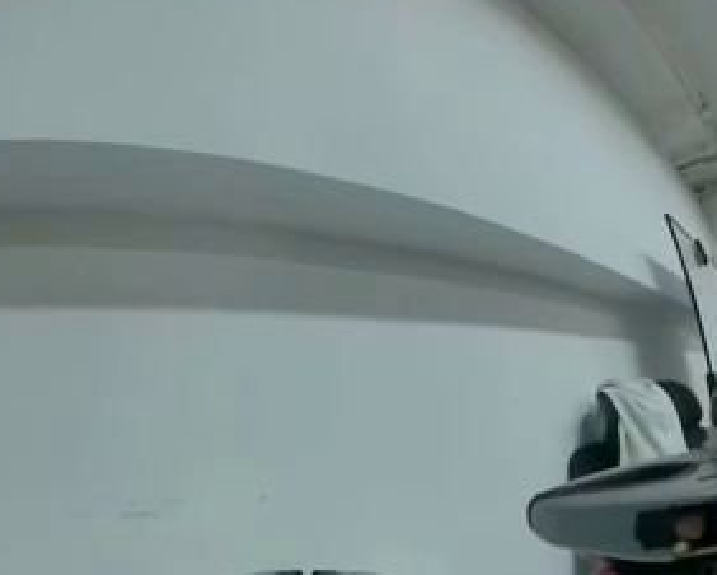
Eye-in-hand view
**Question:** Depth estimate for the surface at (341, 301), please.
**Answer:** roughly 71cm

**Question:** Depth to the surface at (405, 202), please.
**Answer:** roughly 67cm

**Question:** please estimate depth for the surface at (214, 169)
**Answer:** roughly 51cm

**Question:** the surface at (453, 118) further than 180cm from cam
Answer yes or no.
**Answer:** no

